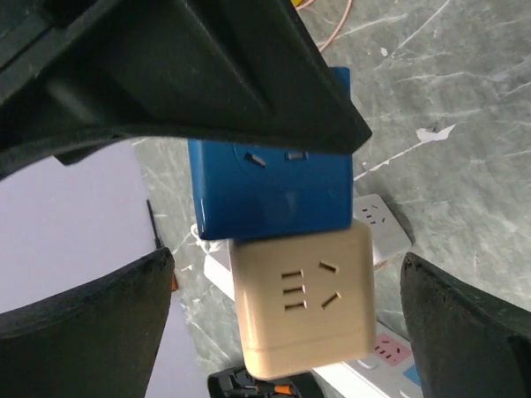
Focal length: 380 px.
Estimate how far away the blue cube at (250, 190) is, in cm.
13.5
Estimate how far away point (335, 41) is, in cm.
35.5
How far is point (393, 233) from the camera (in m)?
0.32
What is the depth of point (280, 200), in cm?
13.6
